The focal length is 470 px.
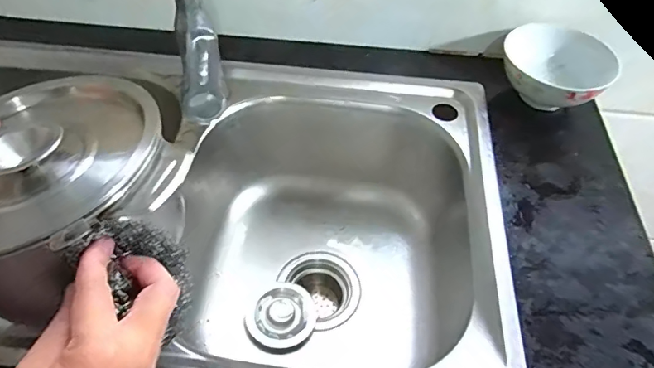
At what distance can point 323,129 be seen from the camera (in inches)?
30.68

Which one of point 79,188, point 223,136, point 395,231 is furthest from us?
point 395,231

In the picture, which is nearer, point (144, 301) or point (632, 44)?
point (144, 301)

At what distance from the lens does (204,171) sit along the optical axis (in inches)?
22.81

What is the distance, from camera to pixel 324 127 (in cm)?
78.0

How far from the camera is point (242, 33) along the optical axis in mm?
646

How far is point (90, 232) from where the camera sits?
0.301m

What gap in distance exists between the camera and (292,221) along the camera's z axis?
683 mm

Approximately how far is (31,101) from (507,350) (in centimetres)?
45.0

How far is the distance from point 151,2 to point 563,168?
55.0 centimetres

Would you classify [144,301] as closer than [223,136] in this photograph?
Yes

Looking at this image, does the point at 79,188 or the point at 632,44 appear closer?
the point at 79,188

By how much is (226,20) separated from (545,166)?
0.439 meters

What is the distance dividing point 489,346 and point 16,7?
0.738m

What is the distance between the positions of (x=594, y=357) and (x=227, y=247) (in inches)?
16.65

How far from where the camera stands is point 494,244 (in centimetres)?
44.8

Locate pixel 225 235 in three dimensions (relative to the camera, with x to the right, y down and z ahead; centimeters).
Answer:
(-13.2, 6.8, 61.7)

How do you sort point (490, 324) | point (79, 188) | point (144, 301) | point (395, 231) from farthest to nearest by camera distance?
point (395, 231) > point (490, 324) > point (79, 188) > point (144, 301)

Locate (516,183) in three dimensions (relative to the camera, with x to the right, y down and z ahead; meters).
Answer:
(0.200, 0.000, 0.498)

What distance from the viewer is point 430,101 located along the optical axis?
57.6 cm

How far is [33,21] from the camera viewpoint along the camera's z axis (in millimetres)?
667

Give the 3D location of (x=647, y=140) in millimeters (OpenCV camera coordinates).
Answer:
(485, -66, 714)

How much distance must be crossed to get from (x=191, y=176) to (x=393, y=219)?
274mm
